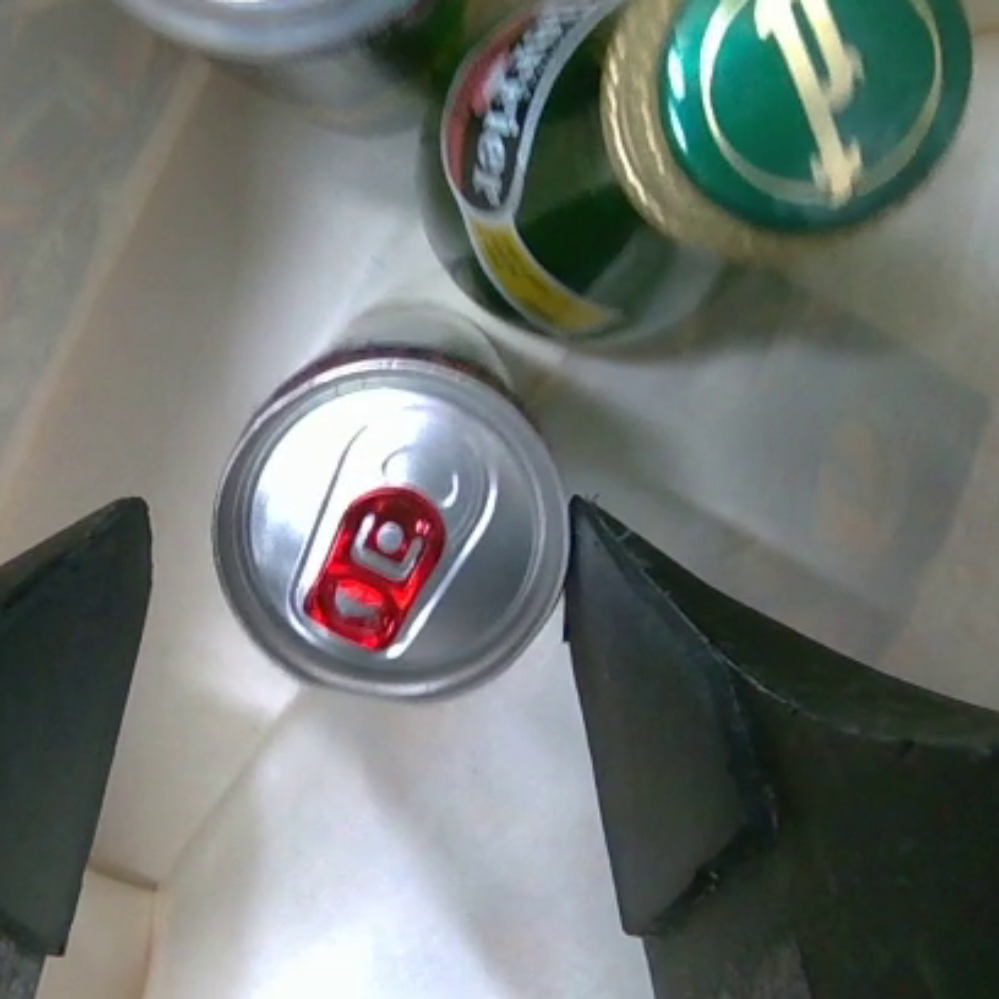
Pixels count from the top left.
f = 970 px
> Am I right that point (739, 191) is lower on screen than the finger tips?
No.
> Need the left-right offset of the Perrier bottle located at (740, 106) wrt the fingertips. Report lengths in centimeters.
I'd say 3.4 cm to the right.
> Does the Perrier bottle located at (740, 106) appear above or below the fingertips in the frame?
In the frame, the Perrier bottle located at (740, 106) is above the fingertips.
